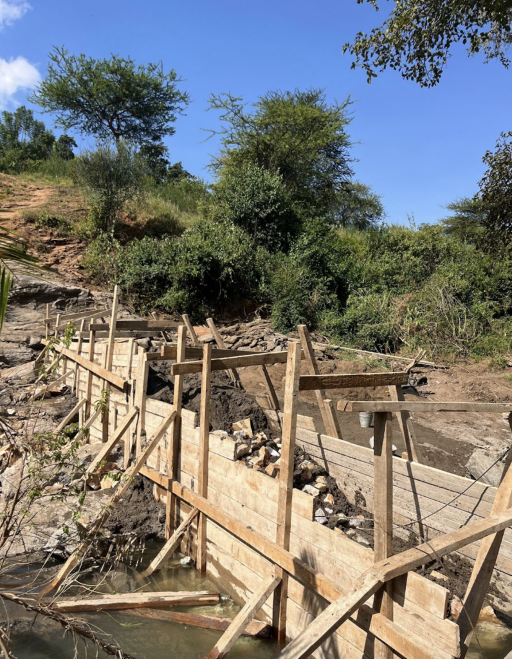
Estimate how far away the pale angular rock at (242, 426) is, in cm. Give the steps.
Endpoints: (232, 427), (252, 427)
True size: about 27.2 cm
Size in the image = 252 - 232 = 20 px
Focal length: about 480 px
Distance = focal length * true size / size in the image = 480 * 27.2 / 20 = 652.8 cm
